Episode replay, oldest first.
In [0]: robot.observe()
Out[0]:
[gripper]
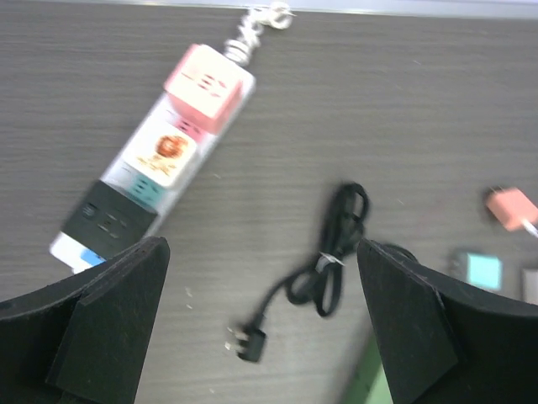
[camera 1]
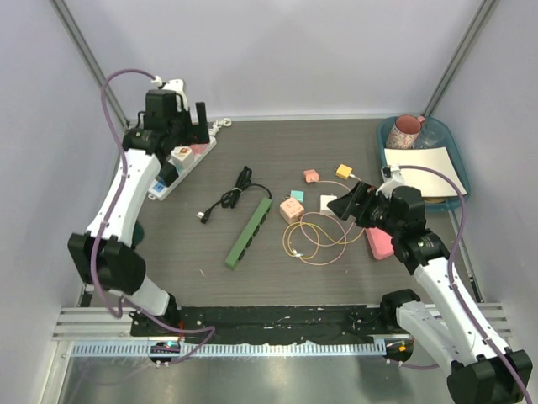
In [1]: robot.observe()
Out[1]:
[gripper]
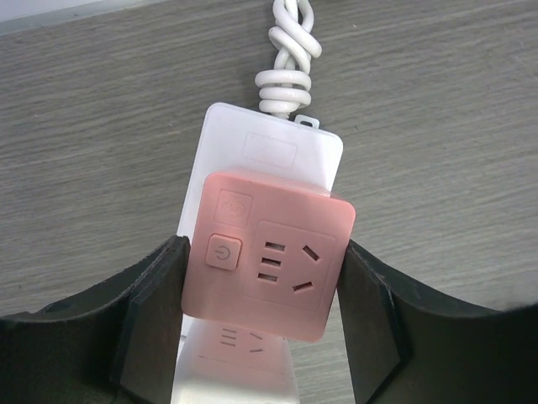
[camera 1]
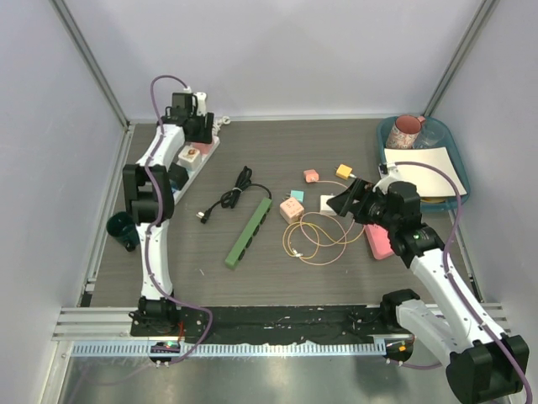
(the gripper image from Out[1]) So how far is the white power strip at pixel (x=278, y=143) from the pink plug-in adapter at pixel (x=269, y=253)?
Just about 2.7 inches.
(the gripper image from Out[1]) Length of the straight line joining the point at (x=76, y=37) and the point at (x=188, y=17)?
Looks like 2.8 inches.
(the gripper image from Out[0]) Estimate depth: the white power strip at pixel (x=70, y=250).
It's 14.1 inches away.
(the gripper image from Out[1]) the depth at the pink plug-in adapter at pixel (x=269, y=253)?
I'd estimate 4.9 inches.
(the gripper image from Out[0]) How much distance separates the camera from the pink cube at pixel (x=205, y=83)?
13.0 inches from the camera.
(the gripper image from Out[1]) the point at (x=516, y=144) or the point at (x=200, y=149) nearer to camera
The point at (x=200, y=149) is closer.
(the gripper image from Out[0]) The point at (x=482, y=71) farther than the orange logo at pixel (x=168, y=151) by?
Just about 5.6 inches.
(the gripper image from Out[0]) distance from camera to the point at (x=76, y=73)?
I'd estimate 16.1 inches.
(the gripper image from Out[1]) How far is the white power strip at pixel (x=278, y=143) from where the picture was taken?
It's roughly 6.8 inches from the lens.
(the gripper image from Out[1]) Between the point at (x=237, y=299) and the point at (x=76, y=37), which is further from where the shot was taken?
The point at (x=76, y=37).
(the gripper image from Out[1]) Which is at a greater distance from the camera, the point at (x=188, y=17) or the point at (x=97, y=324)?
Probably the point at (x=188, y=17).
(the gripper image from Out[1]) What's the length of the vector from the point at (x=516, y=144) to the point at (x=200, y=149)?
roughly 7.7 inches
